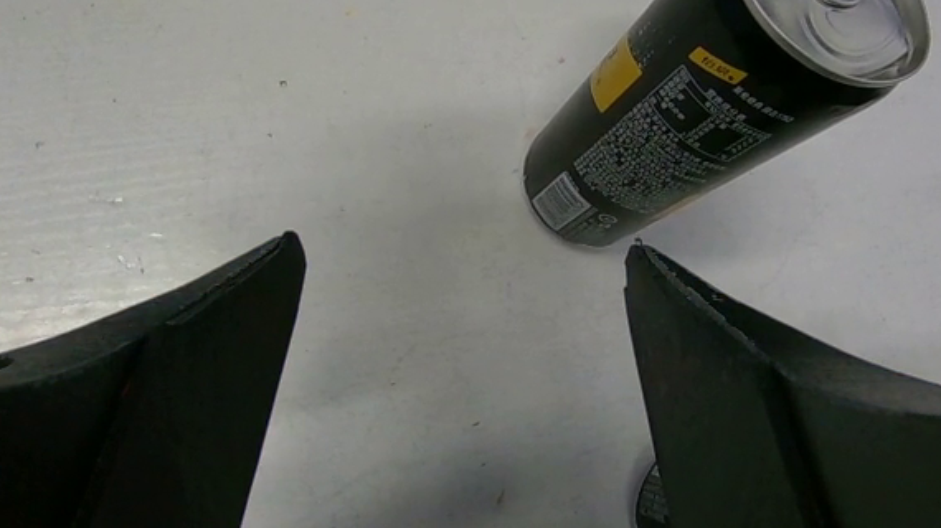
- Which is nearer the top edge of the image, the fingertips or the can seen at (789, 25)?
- the can seen at (789, 25)
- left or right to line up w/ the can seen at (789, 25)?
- right
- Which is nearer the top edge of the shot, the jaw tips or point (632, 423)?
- the jaw tips
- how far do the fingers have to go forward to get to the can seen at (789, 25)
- 3.6 centimeters
